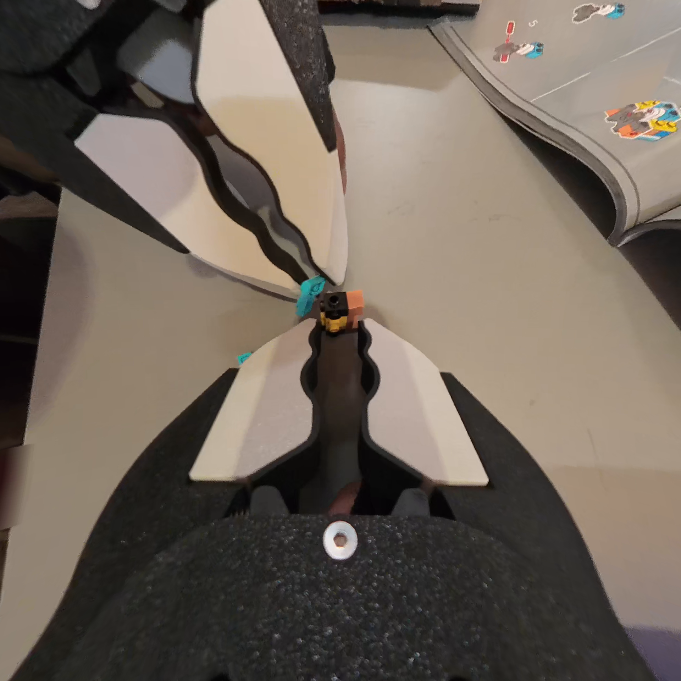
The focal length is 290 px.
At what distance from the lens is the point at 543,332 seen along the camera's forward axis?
5.55 inches

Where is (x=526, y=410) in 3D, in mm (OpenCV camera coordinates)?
(87, 33, 134)

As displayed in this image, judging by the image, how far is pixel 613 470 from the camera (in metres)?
0.124

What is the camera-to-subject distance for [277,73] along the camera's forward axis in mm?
78

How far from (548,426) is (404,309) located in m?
0.086

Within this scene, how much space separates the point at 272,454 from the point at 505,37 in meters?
0.270

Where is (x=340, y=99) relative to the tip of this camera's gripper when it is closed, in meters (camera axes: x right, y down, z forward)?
(0.000, -0.150, 0.043)

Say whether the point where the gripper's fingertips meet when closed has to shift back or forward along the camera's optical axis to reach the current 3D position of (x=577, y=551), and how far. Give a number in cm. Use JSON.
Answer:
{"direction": "back", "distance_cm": 9.1}

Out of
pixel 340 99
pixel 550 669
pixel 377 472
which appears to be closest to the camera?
pixel 550 669

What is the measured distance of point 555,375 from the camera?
0.136m

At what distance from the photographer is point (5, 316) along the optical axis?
0.637ft

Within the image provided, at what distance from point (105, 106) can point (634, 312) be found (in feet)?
0.726

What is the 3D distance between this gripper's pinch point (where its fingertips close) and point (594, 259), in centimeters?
13.4

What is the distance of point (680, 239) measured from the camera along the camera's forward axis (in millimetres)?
142

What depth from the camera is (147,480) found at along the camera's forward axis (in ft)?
0.203

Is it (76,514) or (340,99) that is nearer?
(76,514)

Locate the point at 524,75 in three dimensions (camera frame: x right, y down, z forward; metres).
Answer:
(0.108, -0.156, 0.168)

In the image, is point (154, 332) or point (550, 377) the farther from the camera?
point (154, 332)

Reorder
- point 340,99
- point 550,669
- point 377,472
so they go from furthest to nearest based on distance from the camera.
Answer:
point 340,99 → point 377,472 → point 550,669

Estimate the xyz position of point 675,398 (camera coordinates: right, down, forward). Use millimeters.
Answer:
(150, 26, 127)

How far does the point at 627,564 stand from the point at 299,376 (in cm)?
15.5

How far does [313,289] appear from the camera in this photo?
124 mm

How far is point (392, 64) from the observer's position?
7.43 inches

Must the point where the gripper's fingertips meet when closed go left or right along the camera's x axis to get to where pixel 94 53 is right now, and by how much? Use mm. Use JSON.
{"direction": "left", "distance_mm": 63}

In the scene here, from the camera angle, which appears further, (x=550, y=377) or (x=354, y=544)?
(x=550, y=377)

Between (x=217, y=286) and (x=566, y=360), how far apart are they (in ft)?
0.615

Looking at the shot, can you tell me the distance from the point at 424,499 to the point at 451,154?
0.186 m
